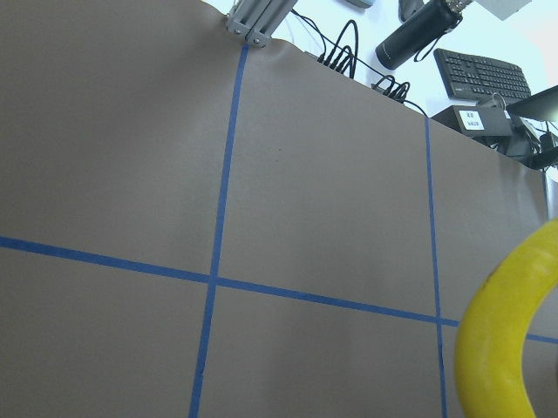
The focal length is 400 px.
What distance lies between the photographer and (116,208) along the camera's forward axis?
0.450 m

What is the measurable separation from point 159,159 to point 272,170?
15.8 centimetres

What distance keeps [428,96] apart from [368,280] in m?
0.623

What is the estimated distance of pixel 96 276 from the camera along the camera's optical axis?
0.420 metres

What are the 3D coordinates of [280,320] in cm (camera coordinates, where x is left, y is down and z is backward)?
(-0.2, 14.0, -51.3)

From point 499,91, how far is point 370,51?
0.482 metres

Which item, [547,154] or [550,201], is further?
[547,154]

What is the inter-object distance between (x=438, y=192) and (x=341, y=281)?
0.308 metres

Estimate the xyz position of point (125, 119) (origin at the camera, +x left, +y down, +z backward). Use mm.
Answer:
(183, -109, -485)

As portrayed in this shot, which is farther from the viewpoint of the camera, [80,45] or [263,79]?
[263,79]

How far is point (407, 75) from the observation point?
1002 millimetres

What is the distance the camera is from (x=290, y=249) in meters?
0.552

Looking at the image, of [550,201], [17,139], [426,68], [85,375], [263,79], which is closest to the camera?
[85,375]

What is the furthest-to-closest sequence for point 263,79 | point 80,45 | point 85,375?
point 263,79, point 80,45, point 85,375

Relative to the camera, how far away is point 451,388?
631 mm

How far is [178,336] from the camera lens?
0.444 m

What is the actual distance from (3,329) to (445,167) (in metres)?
0.741

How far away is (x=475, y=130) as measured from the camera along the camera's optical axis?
0.959 metres

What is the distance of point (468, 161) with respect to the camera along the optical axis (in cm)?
83.9

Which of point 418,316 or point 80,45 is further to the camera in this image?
point 418,316

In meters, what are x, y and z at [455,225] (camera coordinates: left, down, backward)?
(-0.329, 0.027, -0.755)

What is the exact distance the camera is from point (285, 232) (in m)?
0.555

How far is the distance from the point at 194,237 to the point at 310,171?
213 mm
